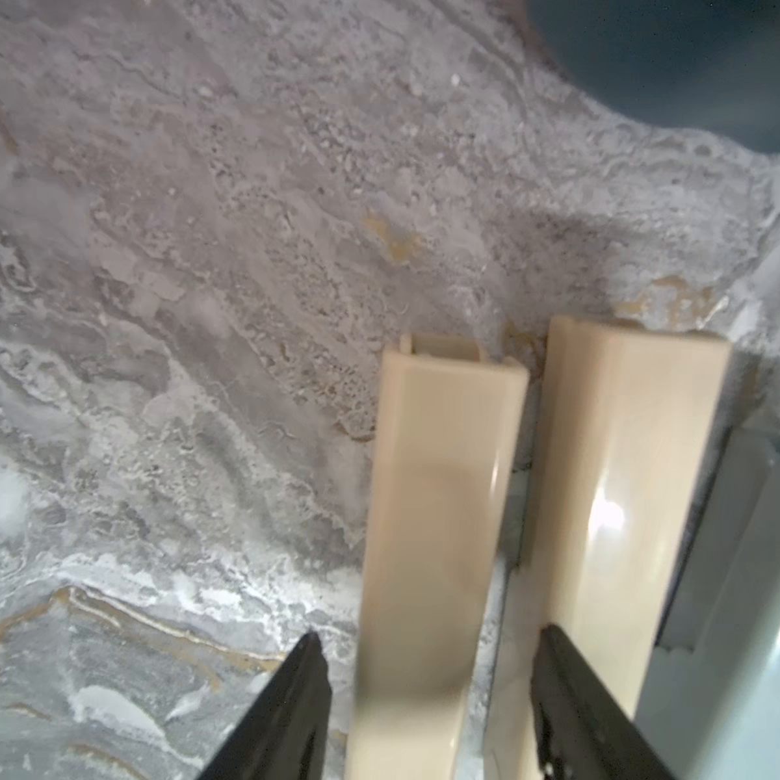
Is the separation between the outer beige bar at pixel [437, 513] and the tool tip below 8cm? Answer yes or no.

yes

